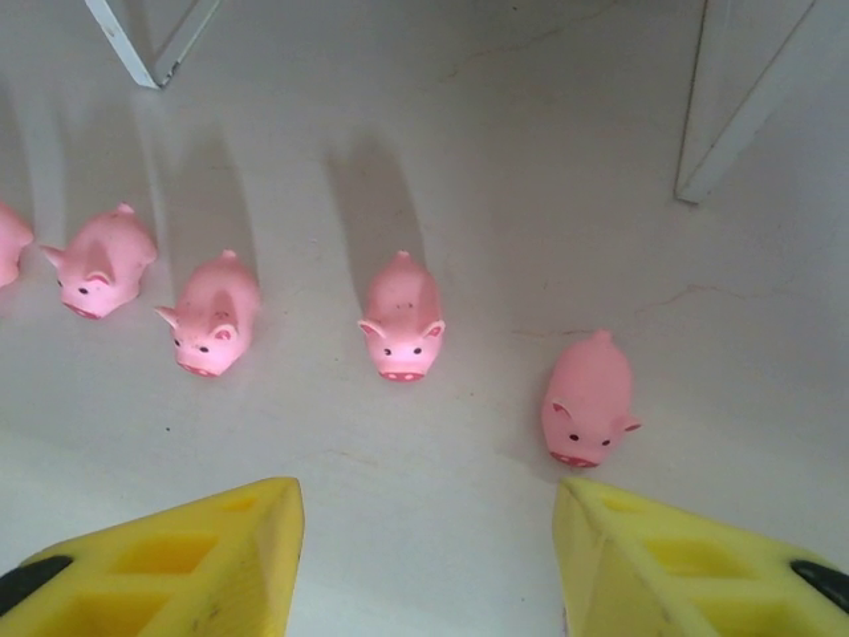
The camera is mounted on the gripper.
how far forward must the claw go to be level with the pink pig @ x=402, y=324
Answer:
Approximately 10.5 cm.
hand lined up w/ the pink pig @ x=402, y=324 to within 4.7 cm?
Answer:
Yep
